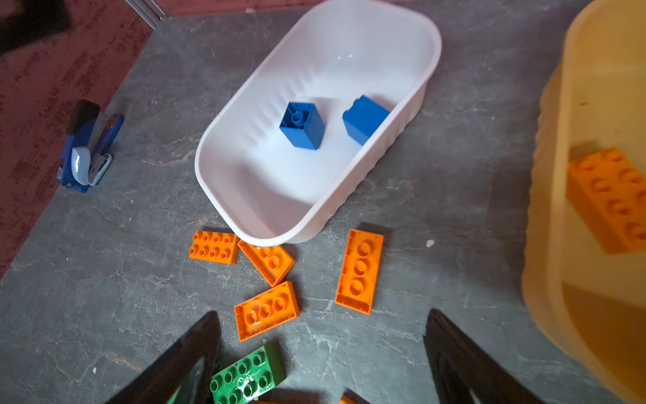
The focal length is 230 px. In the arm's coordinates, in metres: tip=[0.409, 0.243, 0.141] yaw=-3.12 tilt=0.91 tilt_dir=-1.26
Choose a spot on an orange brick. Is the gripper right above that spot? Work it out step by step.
Orange brick: at (357, 282)
Where the gripper would land: (363, 310)
Offset right in the picture ≈ -0.005 m
Offset up in the picture ≈ 0.022 m
Picture right, in the arm's axes = (cos(yaw), sin(yaw)) = (cos(-3.12), sin(-3.12)) = (-1.000, -0.022)
Picture up, in the arm's axes = (-sin(yaw), cos(yaw)) = (0.022, -1.000)
Move = offset right × picture right + offset up × picture up = -0.005 × (-1.000, -0.022) + 0.022 × (0.022, -1.000) = (0.005, -0.022) m
Target = tip + move = (0.409, 0.243) + (0.005, -0.022) = (0.414, 0.221) m
Length of the move = √(0.005² + (-0.022)²) = 0.023 m
Lined up (within 0.02 m)? 0.023 ≥ 0.02, so no
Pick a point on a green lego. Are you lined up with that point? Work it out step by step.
Green lego: at (256, 373)
Where the gripper would land: (363, 310)
Offset right in the picture ≈ -0.098 m
Offset up in the picture ≈ -0.048 m
Picture right, in the arm's axes = (cos(yaw), sin(yaw)) = (cos(-3.12), sin(-3.12)) = (-1.000, -0.022)
Picture up, in the arm's axes = (-sin(yaw), cos(yaw)) = (0.022, -1.000)
Move = offset right × picture right + offset up × picture up = -0.098 × (-1.000, -0.022) + (-0.048) × (0.022, -1.000) = (0.097, 0.050) m
Target = tip + move = (0.409, 0.243) + (0.097, 0.050) = (0.506, 0.293) m
Length of the move = √(0.097² + 0.050²) = 0.109 m
Lined up (within 0.02 m)? 0.109 ≥ 0.02, so no
